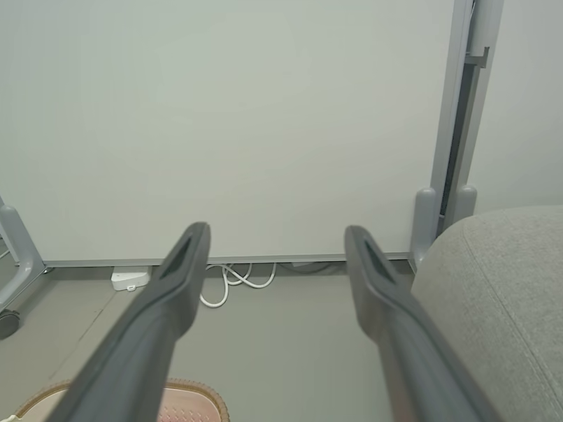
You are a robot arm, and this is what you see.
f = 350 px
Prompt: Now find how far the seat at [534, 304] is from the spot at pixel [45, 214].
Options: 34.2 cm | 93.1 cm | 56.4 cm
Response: 93.1 cm

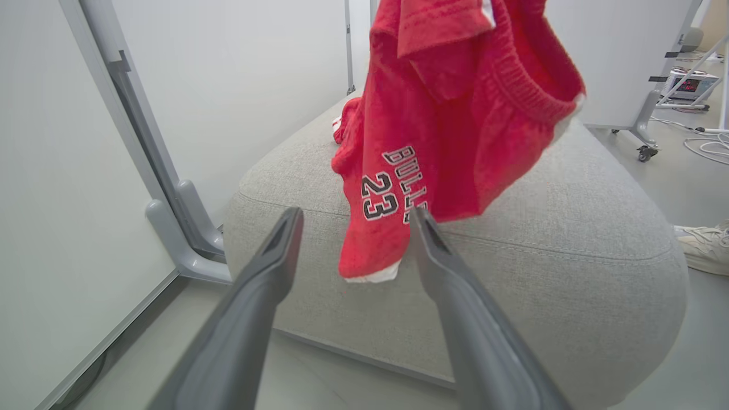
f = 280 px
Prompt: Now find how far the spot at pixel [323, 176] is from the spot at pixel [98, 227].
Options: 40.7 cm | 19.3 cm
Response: 40.7 cm

